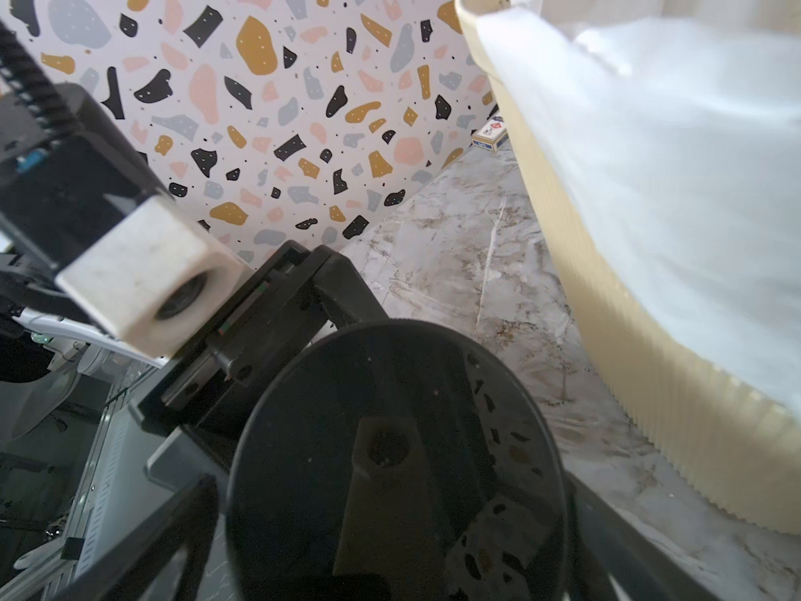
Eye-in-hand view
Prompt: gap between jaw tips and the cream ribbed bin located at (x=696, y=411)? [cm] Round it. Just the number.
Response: 15

